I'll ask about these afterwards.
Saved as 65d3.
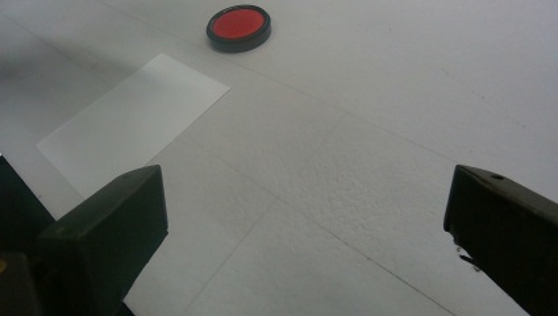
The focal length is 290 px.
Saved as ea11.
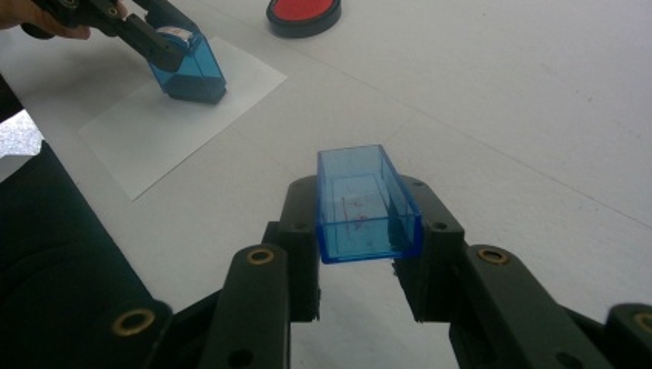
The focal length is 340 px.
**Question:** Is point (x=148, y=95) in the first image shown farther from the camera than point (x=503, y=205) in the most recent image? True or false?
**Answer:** True

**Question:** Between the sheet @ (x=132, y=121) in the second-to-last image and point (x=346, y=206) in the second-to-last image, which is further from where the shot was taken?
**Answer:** The sheet @ (x=132, y=121) in the second-to-last image

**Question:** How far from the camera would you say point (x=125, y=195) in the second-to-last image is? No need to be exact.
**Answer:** 3 in

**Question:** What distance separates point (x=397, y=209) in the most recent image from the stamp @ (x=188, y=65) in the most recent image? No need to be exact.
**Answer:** 9 in

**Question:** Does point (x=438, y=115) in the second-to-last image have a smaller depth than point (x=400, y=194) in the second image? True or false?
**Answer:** False

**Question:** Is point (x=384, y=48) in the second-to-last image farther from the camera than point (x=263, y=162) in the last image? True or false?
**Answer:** True

